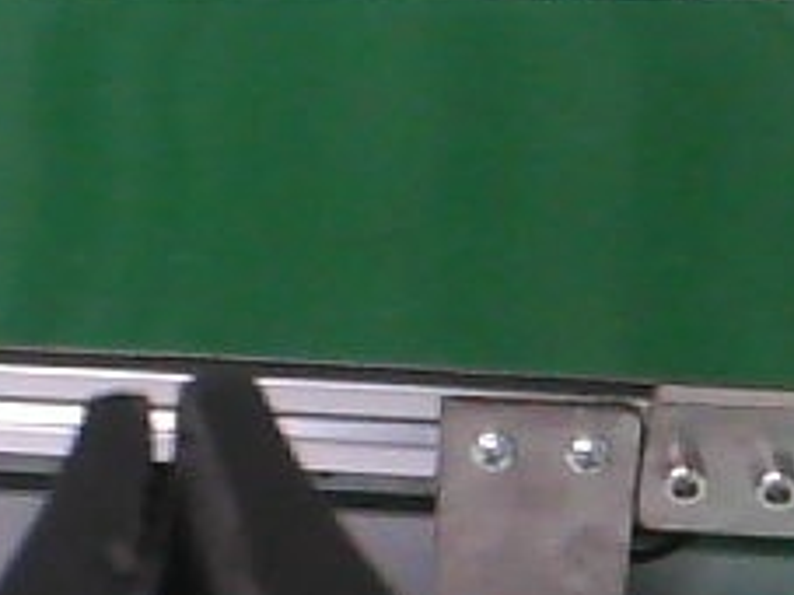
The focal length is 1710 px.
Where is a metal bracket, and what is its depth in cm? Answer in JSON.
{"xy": [536, 474], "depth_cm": 28.8}
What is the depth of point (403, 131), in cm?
35.8
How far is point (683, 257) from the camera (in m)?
0.316
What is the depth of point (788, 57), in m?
0.382
